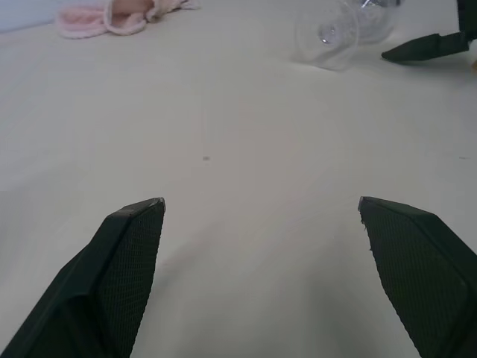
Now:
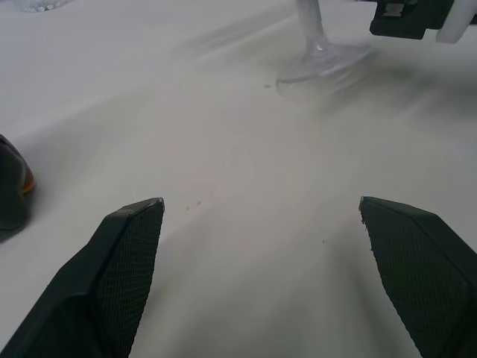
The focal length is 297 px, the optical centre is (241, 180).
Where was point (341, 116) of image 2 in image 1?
[282, 188]
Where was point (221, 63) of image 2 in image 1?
[158, 127]
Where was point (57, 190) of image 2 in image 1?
out of view
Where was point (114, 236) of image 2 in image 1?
on the gripper
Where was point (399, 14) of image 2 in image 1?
moved
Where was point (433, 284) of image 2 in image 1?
on the gripper
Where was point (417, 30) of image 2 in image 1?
moved
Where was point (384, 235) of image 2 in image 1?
on the gripper
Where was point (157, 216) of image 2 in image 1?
on the gripper
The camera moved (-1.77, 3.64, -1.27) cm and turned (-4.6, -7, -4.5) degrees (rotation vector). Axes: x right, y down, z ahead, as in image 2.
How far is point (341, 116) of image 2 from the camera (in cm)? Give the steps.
Same point in image 1: (282, 188)
Lens distortion: small
Corrected for the turn = (282, 188) rotated by (4.6, 7, 4.5) degrees = (320, 169)
Parallax in y = 169 - 116 = 53 px
Pixels from centre = 169 - 180 = -11 px
Depth = (focal length · move down - pixels from centre · move ahead) / parallax = (297 · 3.64 - (-11) · (-1.27)) / 53 = (1081.08 - 13.97) / 53 = 1067.11 / 53 = 20.1 cm
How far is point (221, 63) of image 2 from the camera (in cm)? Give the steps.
Same point in image 1: (158, 127)
Lens distortion: small
Corrected for the turn = (158, 127) rotated by (4.6, 7, 4.5) degrees = (200, 99)
Parallax in y = 99 - 63 = 36 px
Pixels from centre = 99 - 180 = -81 px
Depth = (focal length · move down - pixels from centre · move ahead) / parallax = (297 · 3.64 - (-81) · (-1.27)) / 36 = (1081.08 - 102.87) / 36 = 978.21 / 36 = 27.2 cm
